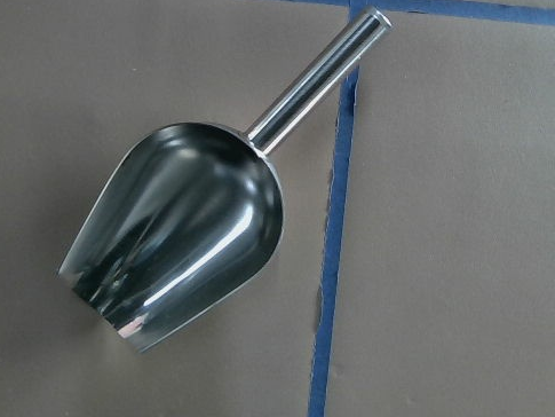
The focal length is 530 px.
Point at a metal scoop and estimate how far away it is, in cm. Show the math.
Location: (184, 222)
Opposite edges: (96, 308), (386, 18)
Apparent span = sqrt((386 - 96)^2 + (308 - 18)^2) = 410 px
Real span: about 23.4 cm
Distance = focal length * real span / apparent span = 530 * 23.4 / 410 = 30.2 cm
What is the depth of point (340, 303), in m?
0.33
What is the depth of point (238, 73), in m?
0.33
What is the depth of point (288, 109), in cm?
27.8
